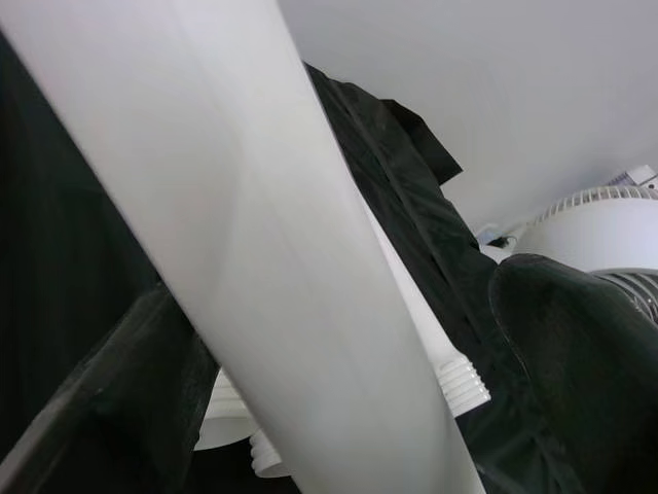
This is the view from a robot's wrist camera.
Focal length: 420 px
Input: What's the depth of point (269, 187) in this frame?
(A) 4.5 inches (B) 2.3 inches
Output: (B)
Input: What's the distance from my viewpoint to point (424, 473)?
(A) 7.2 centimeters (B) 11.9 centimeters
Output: (A)
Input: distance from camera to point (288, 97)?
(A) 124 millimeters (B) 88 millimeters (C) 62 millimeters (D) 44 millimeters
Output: (C)
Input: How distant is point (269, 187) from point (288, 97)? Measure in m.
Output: 0.015 meters.
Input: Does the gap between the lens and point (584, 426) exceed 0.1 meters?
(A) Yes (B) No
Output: (B)
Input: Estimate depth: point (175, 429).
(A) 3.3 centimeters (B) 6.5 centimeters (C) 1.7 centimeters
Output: (B)
